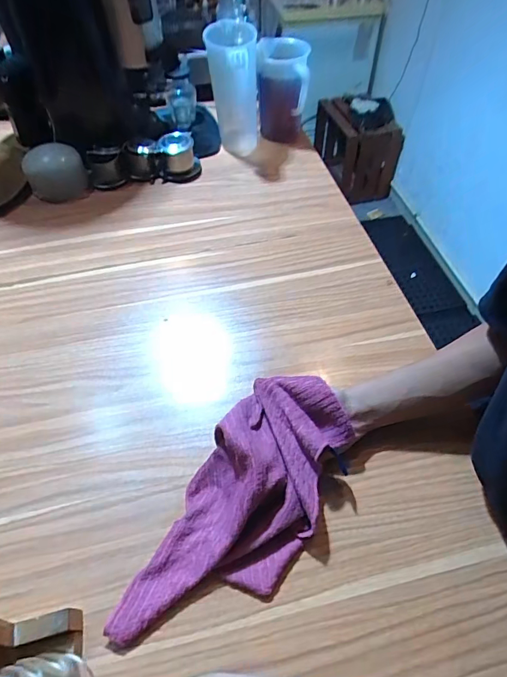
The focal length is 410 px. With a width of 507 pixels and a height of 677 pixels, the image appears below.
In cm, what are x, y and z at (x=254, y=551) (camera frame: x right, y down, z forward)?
(0.1, 22.2, 42.5)

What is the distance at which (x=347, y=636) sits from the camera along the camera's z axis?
393mm

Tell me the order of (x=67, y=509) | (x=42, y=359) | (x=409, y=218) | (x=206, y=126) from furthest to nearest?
1. (x=409, y=218)
2. (x=206, y=126)
3. (x=42, y=359)
4. (x=67, y=509)

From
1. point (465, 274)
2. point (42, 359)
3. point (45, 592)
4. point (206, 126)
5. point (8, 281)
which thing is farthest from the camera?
point (465, 274)

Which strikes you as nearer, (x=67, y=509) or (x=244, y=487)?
(x=244, y=487)

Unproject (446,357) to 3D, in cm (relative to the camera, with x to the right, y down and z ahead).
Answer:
(22.7, 2.2, 48.2)

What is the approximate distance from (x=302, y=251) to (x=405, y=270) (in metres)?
1.680

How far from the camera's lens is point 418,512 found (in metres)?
0.458

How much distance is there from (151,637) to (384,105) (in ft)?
8.564

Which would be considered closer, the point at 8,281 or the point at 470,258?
the point at 8,281

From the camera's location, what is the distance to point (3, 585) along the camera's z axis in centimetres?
42.4

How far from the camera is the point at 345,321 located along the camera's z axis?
0.625 m

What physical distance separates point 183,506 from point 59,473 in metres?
0.160

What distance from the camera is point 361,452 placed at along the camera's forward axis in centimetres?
49.9

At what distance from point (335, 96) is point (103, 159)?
6.739 ft

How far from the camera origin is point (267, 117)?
90.5cm

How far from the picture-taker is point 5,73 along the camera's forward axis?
0.800 m

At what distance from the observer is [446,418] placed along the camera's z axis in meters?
0.531

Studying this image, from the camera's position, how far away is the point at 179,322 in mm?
628

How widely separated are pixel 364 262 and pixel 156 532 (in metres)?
0.518

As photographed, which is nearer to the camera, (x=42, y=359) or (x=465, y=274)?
(x=42, y=359)

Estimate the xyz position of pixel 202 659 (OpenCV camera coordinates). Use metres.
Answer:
(-0.048, 0.302, 0.386)

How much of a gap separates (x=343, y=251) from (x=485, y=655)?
565 millimetres
